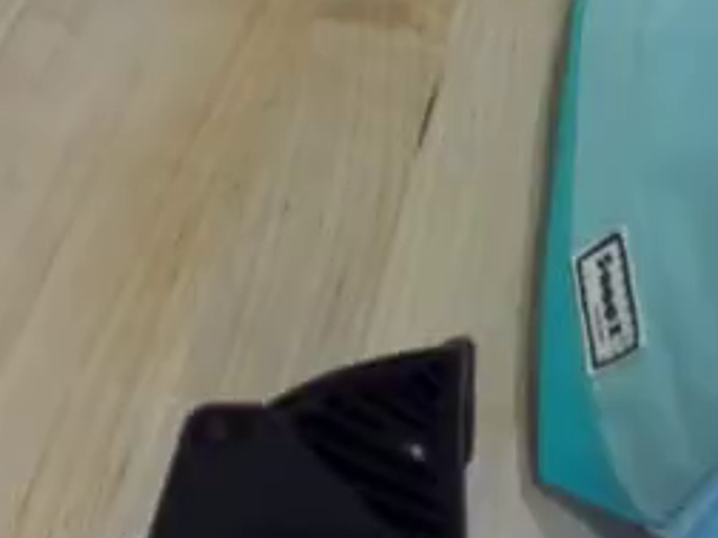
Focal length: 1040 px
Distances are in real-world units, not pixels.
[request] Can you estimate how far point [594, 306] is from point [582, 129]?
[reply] About 5.6 cm.
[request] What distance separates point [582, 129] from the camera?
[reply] I'd estimate 28.4 cm.
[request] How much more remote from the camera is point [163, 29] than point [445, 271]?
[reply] 4.6 cm behind.
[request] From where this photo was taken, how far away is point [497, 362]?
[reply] Its depth is about 29.3 cm.
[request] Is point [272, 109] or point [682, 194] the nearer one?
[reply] Closer: point [682, 194]
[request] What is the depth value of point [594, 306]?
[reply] Close to 25.6 cm.
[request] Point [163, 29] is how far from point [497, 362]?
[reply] approx 16.1 cm
